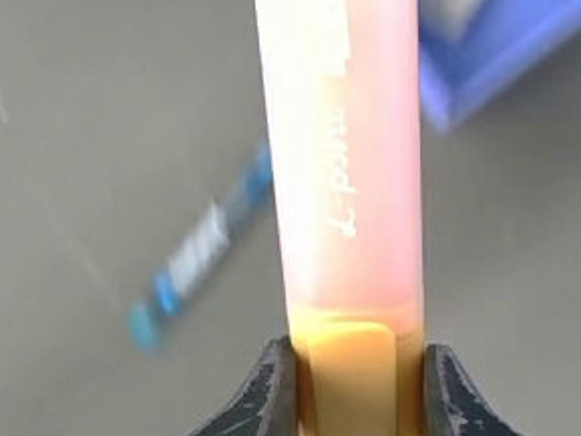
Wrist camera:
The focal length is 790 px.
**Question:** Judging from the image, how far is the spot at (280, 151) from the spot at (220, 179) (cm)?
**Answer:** 19.5 cm

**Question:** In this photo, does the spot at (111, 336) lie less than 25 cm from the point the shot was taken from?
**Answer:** no

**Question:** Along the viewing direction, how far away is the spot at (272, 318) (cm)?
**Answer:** 31.6 cm

